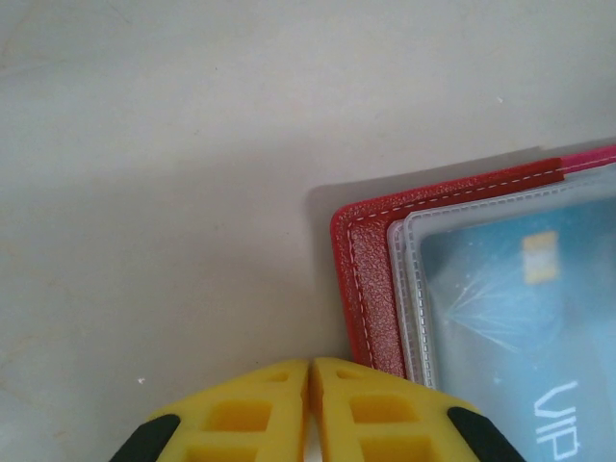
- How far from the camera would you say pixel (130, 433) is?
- 81 millimetres.
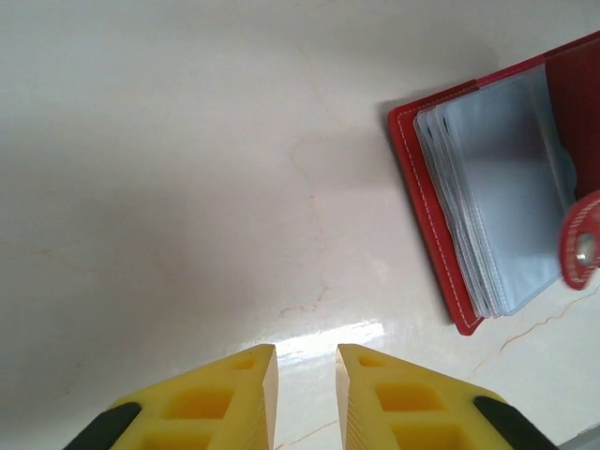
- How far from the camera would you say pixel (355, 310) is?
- 148 millimetres.
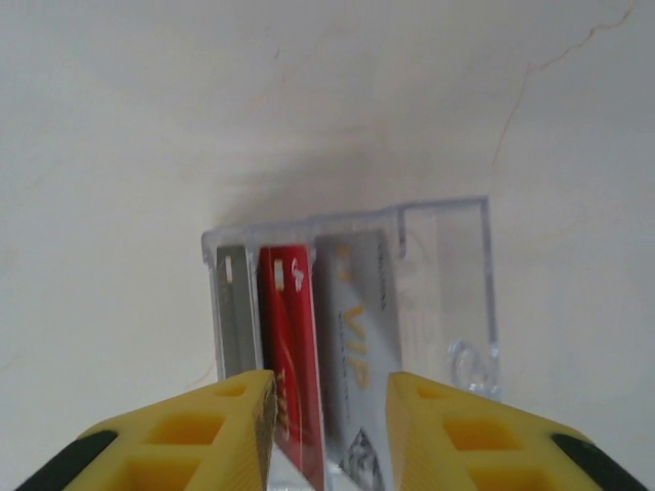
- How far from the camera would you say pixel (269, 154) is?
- 200 millimetres.
